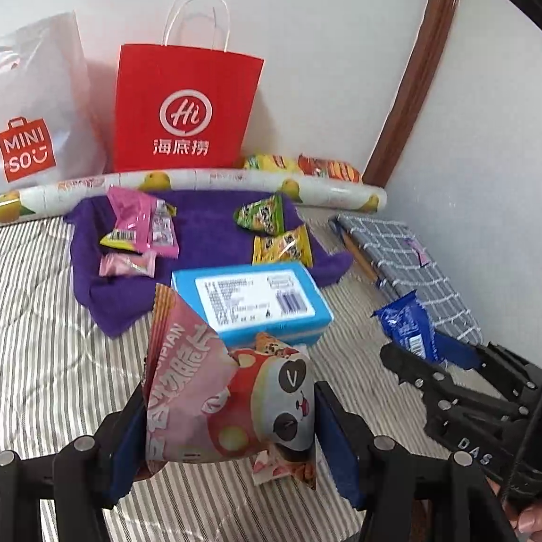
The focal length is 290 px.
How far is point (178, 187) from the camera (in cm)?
43.0
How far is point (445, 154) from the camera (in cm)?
50.6
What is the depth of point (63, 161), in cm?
34.4
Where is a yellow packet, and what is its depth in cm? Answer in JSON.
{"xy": [289, 247], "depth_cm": 38.0}
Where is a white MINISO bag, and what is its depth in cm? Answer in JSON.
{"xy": [19, 128], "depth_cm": 26.7}
